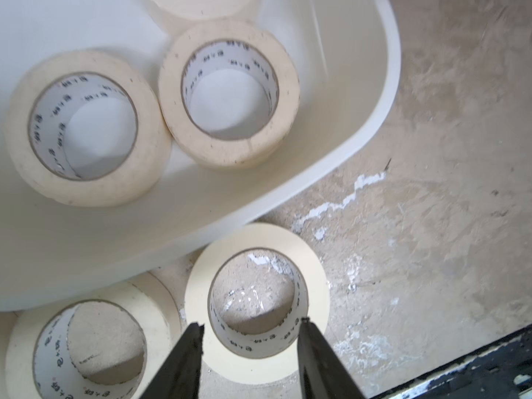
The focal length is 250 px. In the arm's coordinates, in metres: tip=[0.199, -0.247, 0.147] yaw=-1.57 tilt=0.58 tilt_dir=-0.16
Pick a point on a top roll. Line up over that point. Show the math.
Top roll: pixel (179, 7)
Going straight down, the gripper lands at: (239, 272)
Error right in the picture ≈ -0.051 m
Error up in the picture ≈ 0.209 m
Picture right, in the arm's axes = (cos(yaw), sin(yaw)) = (cos(-1.57), sin(-1.57)) = (0.001, -1.000)
Picture up, in the arm's axes = (-sin(yaw), cos(yaw)) = (1.000, 0.001)
Move = error right × picture right + error up × picture up = -0.051 × (0.001, -1.000) + 0.209 × (1.000, 0.001) = (0.209, 0.051) m
Target = tip + move = (0.199, -0.247) + (0.209, 0.051) = (0.408, -0.196) m
Length of the move = √(0.209² + 0.051²) = 0.215 m
Lined up already (within 0.02 m)? 0.215 ≥ 0.02, so no
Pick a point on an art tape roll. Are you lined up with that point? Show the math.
Art tape roll: pixel (220, 44)
Going straight down, the gripper lands at: (239, 272)
Error right in the picture ≈ -0.017 m
Error up in the picture ≈ 0.182 m
Picture right, in the arm's axes = (cos(yaw), sin(yaw)) = (cos(-1.57), sin(-1.57)) = (0.001, -1.000)
Picture up, in the arm's axes = (-sin(yaw), cos(yaw)) = (1.000, 0.001)
Move = error right × picture right + error up × picture up = -0.017 × (0.001, -1.000) + 0.182 × (1.000, 0.001) = (0.182, 0.017) m
Target = tip + move = (0.199, -0.247) + (0.182, 0.017) = (0.381, -0.230) m
Length of the move = √(0.182² + 0.017²) = 0.183 m
Lined up (within 0.02 m)? 0.183 ≥ 0.02, so no
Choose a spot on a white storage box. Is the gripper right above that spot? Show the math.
White storage box: pixel (3, 250)
Going straight down, the gripper lands at: (239, 272)
Error right in the picture ≈ -0.163 m
Error up in the picture ≈ 0.027 m
Picture right, in the arm's axes = (cos(yaw), sin(yaw)) = (cos(-1.57), sin(-1.57)) = (0.001, -1.000)
Picture up, in the arm's axes = (-sin(yaw), cos(yaw)) = (1.000, 0.001)
Move = error right × picture right + error up × picture up = -0.163 × (0.001, -1.000) + 0.027 × (1.000, 0.001) = (0.027, 0.163) m
Target = tip + move = (0.199, -0.247) + (0.027, 0.163) = (0.226, -0.084) m
Length of the move = √(0.027² + 0.163²) = 0.165 m
Lined up (within 0.02 m)? 0.165 ≥ 0.02, so no
